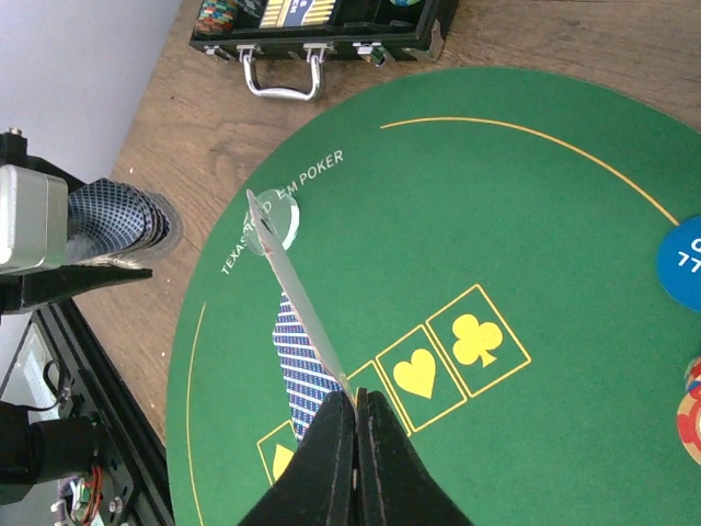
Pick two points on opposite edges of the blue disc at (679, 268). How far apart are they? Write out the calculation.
True size ≈ 3.7 cm
Edge pixels: (679, 226), (679, 301)
Size in pixels = 301 - 226 = 75 px
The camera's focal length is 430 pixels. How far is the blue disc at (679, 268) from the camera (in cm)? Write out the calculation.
Depth = focal length * true size / size in pixels = 430 * 3.7 / 75 = 21.2 cm
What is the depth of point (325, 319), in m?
0.331
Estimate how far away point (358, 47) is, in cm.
32.2
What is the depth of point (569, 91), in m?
0.254
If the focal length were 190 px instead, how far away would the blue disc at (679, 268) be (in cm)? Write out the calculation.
Depth = focal length * true size / size in pixels = 190 * 3.7 / 75 = 9.4 cm
